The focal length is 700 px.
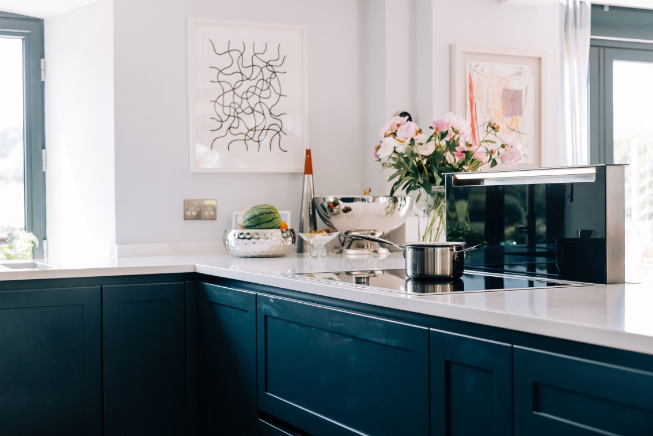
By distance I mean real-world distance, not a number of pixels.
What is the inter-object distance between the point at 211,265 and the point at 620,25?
3.11 metres

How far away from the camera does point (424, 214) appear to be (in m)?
2.59

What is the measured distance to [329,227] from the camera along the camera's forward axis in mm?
3112

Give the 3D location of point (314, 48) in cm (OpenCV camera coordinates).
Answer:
(-6, -83, 342)

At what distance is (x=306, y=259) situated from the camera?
110 inches

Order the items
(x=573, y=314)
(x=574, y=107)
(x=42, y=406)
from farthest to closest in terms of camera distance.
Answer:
1. (x=574, y=107)
2. (x=42, y=406)
3. (x=573, y=314)

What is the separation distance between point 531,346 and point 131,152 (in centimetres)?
229

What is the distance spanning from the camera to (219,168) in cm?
323

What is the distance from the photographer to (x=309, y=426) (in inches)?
74.9

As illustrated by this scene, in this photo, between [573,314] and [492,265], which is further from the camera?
[492,265]

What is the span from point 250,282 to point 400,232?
1.05 m

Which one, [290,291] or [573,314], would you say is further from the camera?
[290,291]

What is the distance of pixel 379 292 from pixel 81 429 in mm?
1380

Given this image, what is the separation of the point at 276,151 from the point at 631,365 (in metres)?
2.42

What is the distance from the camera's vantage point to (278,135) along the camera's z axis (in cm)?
334

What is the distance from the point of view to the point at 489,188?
6.87ft

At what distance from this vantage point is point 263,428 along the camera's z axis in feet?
7.15

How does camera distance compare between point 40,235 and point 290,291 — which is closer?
point 290,291

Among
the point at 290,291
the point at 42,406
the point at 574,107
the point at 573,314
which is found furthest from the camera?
the point at 574,107

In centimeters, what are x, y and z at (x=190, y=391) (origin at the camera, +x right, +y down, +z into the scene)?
(-50, 64, 259)

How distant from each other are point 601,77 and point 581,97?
377mm

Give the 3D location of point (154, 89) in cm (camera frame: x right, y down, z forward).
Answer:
(-77, -58, 314)

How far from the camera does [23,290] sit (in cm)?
235
